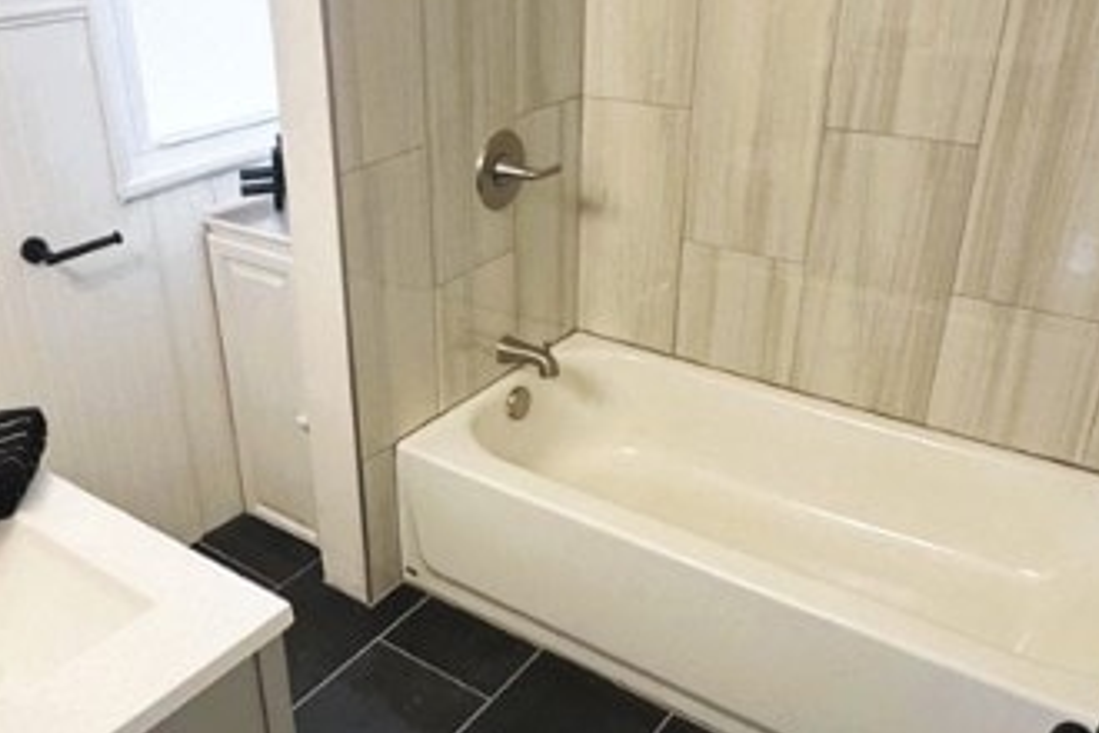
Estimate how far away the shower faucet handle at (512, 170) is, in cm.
225.3
